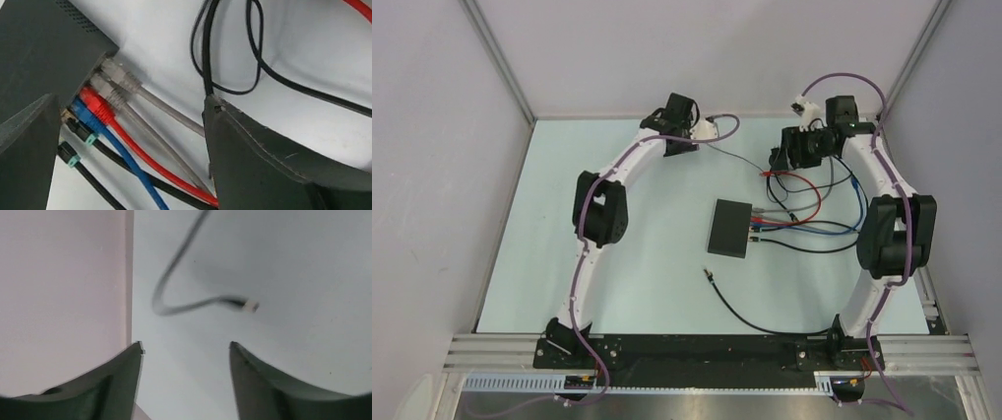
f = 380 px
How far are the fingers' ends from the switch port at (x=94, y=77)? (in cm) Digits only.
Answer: 15
